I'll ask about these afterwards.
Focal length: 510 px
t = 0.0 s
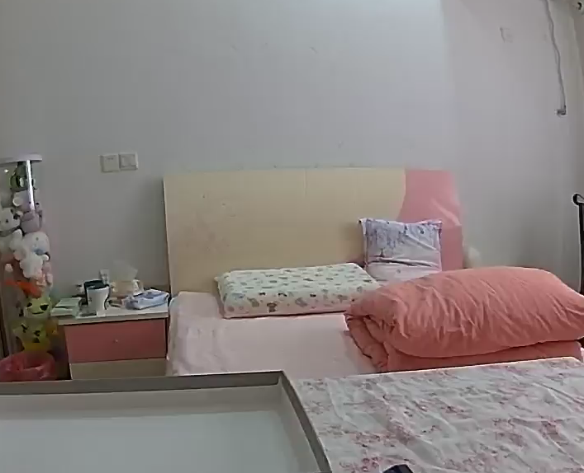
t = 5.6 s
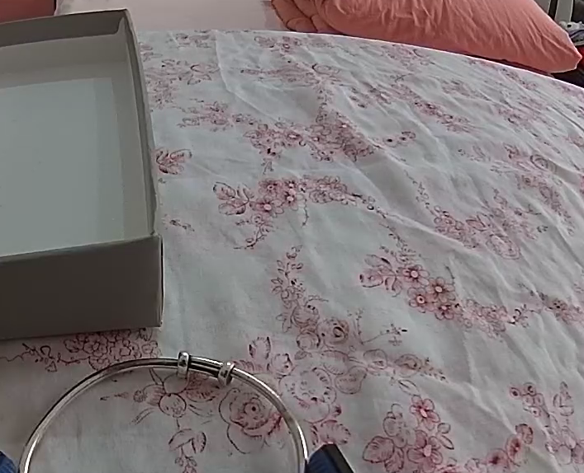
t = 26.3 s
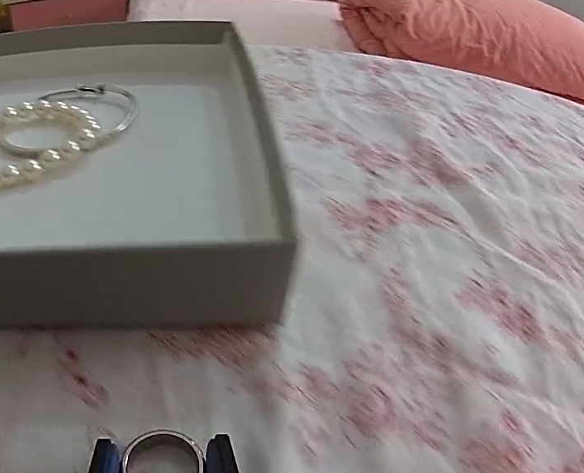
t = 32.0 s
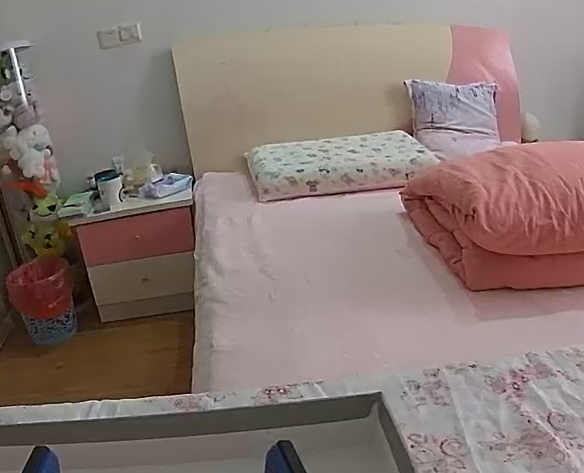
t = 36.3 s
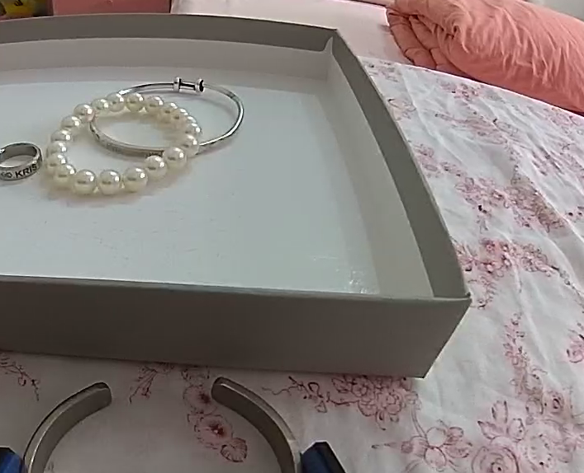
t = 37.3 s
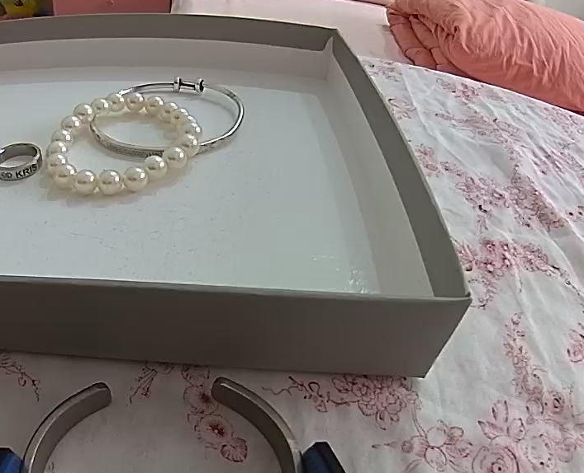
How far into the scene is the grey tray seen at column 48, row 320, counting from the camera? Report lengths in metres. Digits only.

0.12

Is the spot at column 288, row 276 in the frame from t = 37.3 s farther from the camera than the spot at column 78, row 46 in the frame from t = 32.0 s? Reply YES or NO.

NO.

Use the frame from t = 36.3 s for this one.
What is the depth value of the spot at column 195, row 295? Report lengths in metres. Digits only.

0.11

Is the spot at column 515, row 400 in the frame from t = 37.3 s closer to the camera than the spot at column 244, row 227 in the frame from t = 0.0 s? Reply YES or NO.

YES.

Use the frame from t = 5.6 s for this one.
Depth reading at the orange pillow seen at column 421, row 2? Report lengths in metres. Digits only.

1.03

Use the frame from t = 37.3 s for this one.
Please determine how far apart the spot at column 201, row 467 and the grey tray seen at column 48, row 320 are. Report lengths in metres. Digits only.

0.05

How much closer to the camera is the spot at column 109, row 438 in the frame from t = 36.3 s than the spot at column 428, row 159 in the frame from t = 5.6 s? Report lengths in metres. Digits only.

0.13

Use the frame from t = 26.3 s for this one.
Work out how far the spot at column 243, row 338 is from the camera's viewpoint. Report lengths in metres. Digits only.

0.15

